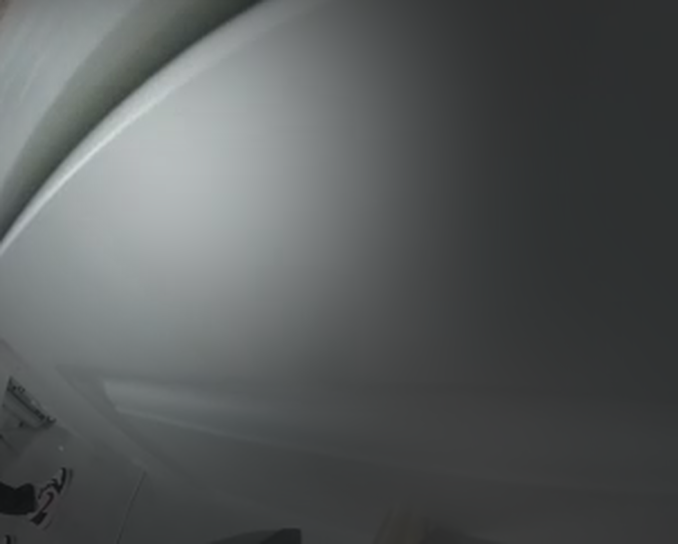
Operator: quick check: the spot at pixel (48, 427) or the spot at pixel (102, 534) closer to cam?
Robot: It's the spot at pixel (102, 534).
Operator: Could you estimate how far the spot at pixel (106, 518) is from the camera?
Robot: It's roughly 809 millimetres from the lens.
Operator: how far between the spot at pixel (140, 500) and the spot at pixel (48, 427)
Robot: roughly 1214 millimetres
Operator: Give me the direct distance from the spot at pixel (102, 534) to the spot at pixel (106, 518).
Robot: Around 58 millimetres, point to point.
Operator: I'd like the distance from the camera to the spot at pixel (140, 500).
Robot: It's 834 millimetres away.
